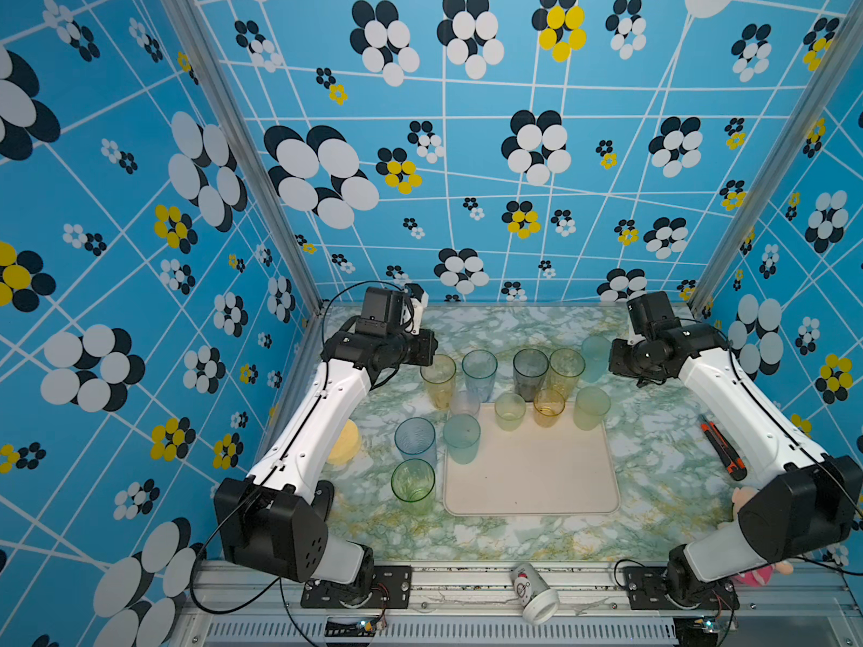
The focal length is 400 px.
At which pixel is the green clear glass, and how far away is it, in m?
(417, 500), 0.725 m
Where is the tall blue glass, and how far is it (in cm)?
(477, 364), 97.2 cm
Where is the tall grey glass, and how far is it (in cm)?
(531, 364), 98.3 cm
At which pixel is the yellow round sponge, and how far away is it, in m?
(345, 445), 0.914 m
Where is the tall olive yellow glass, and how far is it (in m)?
(564, 376), 0.902 m
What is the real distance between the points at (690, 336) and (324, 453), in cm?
52.0
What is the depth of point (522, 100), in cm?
83.6
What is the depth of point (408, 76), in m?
0.802
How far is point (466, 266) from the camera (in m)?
1.172
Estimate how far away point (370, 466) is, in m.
0.909
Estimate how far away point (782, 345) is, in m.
0.919
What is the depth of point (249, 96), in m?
0.821
